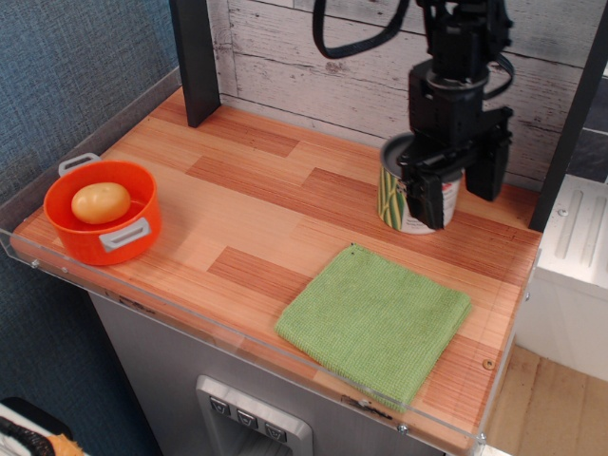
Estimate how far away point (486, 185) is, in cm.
44.6
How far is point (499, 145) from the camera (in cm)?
42.1
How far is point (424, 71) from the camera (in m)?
0.396
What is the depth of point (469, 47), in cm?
35.5
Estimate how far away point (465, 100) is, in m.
0.380
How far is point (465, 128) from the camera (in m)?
0.394
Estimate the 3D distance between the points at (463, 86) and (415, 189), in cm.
7.7
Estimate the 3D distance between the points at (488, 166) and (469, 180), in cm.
2.8
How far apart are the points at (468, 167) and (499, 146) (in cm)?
3.9
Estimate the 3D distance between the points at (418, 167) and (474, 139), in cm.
4.4
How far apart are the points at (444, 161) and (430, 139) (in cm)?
2.0
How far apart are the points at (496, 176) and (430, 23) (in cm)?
12.9
